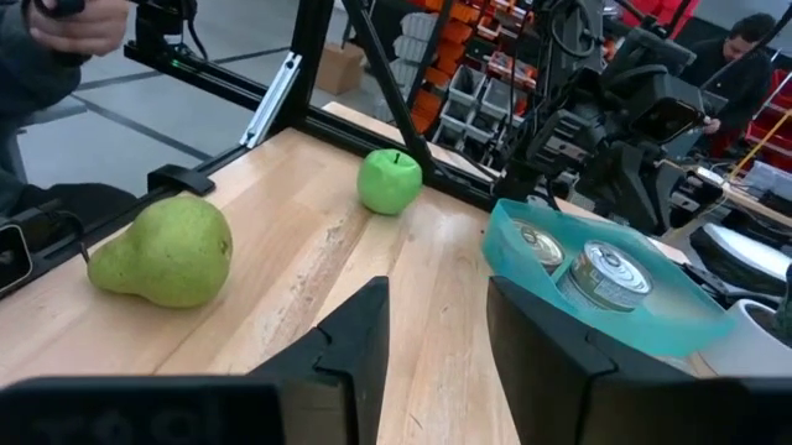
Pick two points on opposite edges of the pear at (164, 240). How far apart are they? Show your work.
Real size ≈ 7.7 cm
Opposite edges: (148, 301), (177, 195)
Size in pixels = √((177 − 148)² + (301 − 195)²) = 110 px
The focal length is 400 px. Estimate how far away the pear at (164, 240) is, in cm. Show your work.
Distance from the camera = focal length × real size ÷ size in pixels = 400 × 7.7 ÷ 110 = 28.0 cm
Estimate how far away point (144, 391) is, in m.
0.035
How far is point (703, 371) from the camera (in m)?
0.469
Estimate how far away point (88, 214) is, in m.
0.343
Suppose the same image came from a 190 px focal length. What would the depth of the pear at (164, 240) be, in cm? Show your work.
Distance from the camera = focal length × real size ÷ size in pixels = 190 × 7.7 ÷ 110 = 13.3 cm
